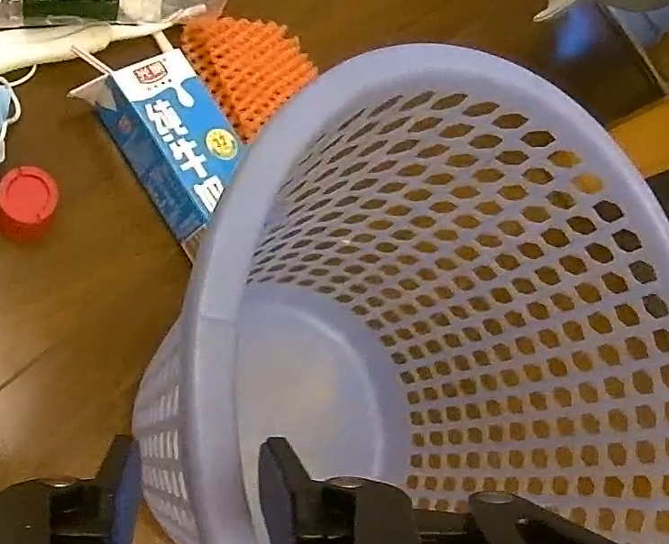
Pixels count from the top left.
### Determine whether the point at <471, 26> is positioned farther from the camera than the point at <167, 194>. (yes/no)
Yes.

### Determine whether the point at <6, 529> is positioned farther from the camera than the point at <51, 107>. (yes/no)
No.

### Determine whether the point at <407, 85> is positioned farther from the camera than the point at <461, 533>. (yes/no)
Yes.

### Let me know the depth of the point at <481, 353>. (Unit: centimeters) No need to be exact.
Roughly 34 centimetres.

